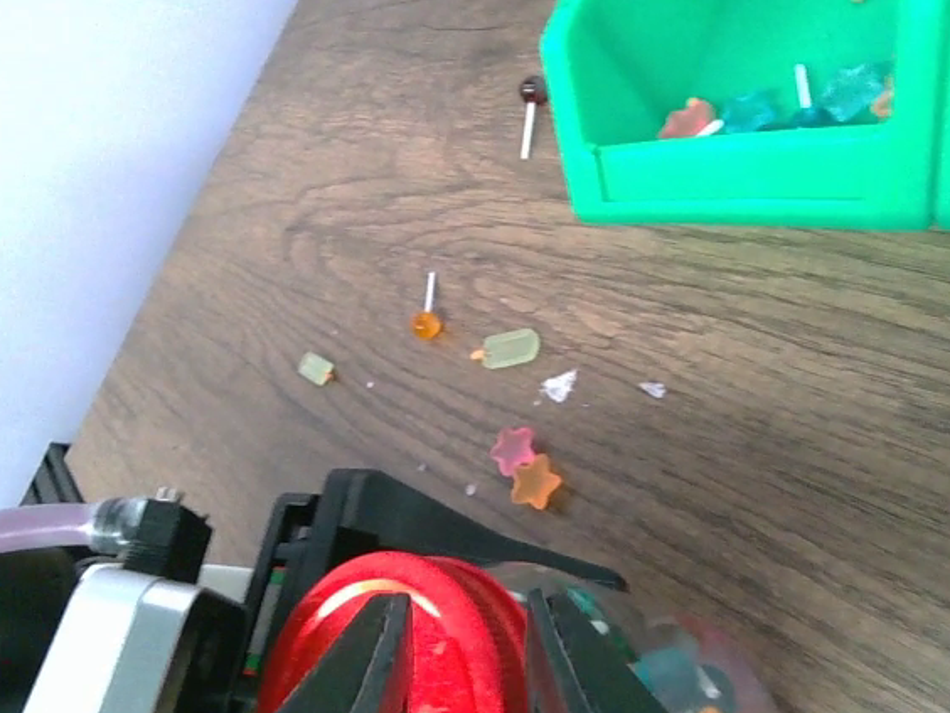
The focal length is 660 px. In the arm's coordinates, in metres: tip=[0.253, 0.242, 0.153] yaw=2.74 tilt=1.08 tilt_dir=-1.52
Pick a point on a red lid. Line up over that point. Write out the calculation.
Red lid: at (462, 622)
Going straight down, the gripper lands at: (703, 674)
Offset right in the picture ≈ -0.008 m
Offset up in the picture ≈ 0.003 m
Picture right, in the arm's axes = (cos(yaw), sin(yaw)) = (cos(2.74), sin(2.74)) = (-0.920, 0.391)
Picture up, in the arm's axes = (-sin(yaw), cos(yaw)) = (-0.391, -0.920)
Move = offset right * picture right + offset up * picture up = -0.008 * (-0.920, 0.391) + 0.003 * (-0.391, -0.920) = (0.006, -0.006) m
Target = tip + move = (0.253, 0.242) + (0.006, -0.006) = (0.259, 0.236) m
Distance to move = sqrt(0.006^2 + (-0.006)^2) = 0.008 m
Already lined up (within 0.02 m)? 0.008 < 0.02, so yes
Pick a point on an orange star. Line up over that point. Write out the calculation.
Orange star: at (536, 482)
Going straight down, the gripper lands at: (703, 674)
Offset right in the picture ≈ -0.073 m
Offset up in the picture ≈ 0.078 m
Picture right, in the arm's axes = (cos(yaw), sin(yaw)) = (cos(2.74), sin(2.74)) = (-0.920, 0.391)
Picture up, in the arm's axes = (-sin(yaw), cos(yaw)) = (-0.391, -0.920)
Move = offset right * picture right + offset up * picture up = -0.073 * (-0.920, 0.391) + 0.078 * (-0.391, -0.920) = (0.037, -0.100) m
Target = tip + move = (0.253, 0.242) + (0.037, -0.100) = (0.290, 0.142) m
Distance to move = sqrt(0.037^2 + (-0.100)^2) = 0.107 m
Already lined up (within 0.02 m)? 0.107 >= 0.02, so no
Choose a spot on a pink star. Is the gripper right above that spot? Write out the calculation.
Pink star: at (514, 452)
Going straight down, the gripper lands at: (703, 674)
Offset right in the picture ≈ -0.083 m
Offset up in the picture ≈ 0.093 m
Picture right, in the arm's axes = (cos(yaw), sin(yaw)) = (cos(2.74), sin(2.74)) = (-0.920, 0.391)
Picture up, in the arm's axes = (-sin(yaw), cos(yaw)) = (-0.391, -0.920)
Move = offset right * picture right + offset up * picture up = -0.083 * (-0.920, 0.391) + 0.093 * (-0.391, -0.920) = (0.040, -0.118) m
Target = tip + move = (0.253, 0.242) + (0.040, -0.118) = (0.293, 0.124) m
Distance to move = sqrt(0.040^2 + (-0.118)^2) = 0.125 m
Lined up (within 0.02 m)? 0.125 >= 0.02, so no
